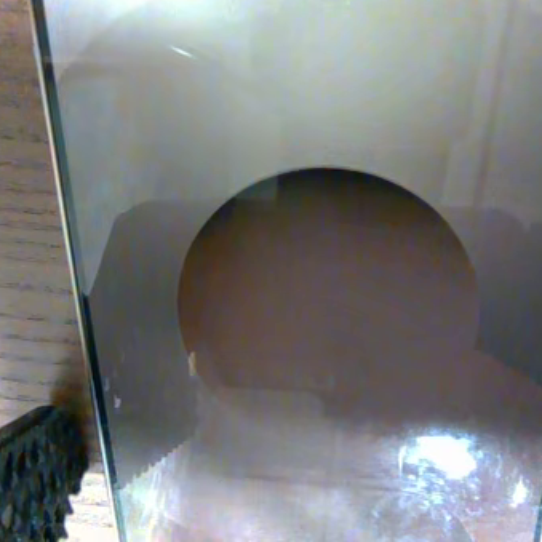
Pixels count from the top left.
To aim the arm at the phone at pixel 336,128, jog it 0.2 centimeters right and 5.7 centimeters up.
